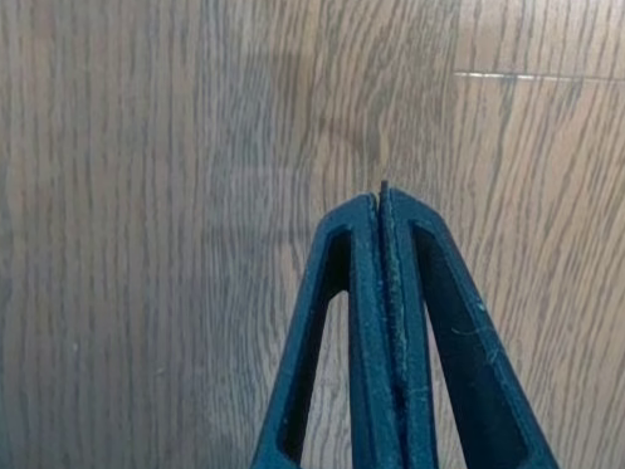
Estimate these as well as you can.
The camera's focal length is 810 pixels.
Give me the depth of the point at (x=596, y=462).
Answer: 492 mm.
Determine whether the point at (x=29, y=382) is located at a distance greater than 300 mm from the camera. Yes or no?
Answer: Yes.
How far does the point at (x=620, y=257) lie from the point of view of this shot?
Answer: 447 mm.
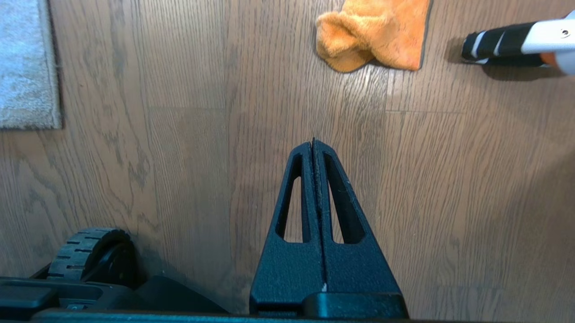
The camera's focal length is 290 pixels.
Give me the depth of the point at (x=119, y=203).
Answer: 514 mm.
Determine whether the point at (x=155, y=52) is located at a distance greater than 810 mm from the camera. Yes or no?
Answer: No.
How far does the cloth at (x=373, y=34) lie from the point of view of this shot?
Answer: 379 mm.
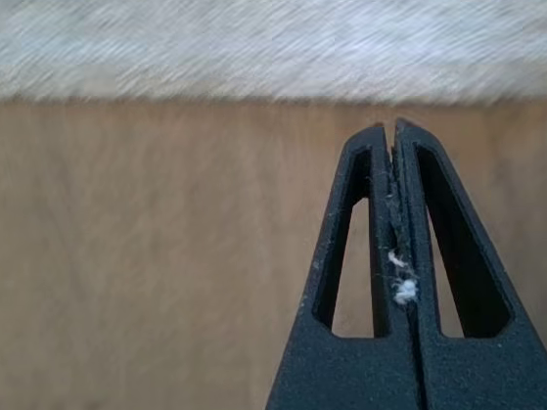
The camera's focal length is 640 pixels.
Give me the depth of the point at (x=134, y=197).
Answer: 496 mm.
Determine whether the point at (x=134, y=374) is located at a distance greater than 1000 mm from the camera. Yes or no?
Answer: No.
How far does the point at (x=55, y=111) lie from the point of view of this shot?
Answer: 467 mm.
